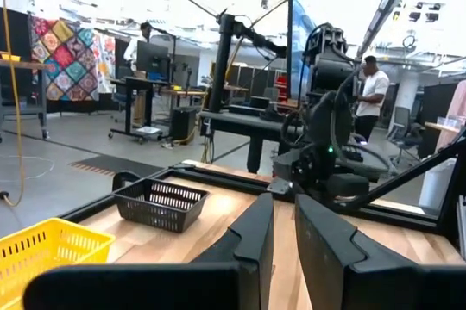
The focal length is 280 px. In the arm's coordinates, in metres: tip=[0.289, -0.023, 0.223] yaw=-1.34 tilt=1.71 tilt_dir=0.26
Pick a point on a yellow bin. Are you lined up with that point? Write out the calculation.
Yellow bin: pixel (56, 244)
Spot straight below the gripper: below the picture
Gap right in the picture ≈ -0.269 m
Gap up in the picture ≈ 0.254 m
Picture right, in the arm's axes = (cos(yaw), sin(yaw)) = (cos(-1.34), sin(-1.34)) = (0.229, -0.973)
Picture up, in the arm's axes = (-sin(yaw), cos(yaw)) = (0.973, 0.229)
Move = gap right × picture right + gap up × picture up = -0.269 × (0.229, -0.973) + 0.254 × (0.973, 0.229) = (0.186, 0.320) m
New position = tip + move = (0.289, -0.023) + (0.186, 0.320) = (0.475, 0.297) m
Length of the move = √(0.186² + 0.320²) = 0.370 m
Lined up (within 0.02 m)? 0.370 ≥ 0.02, so no
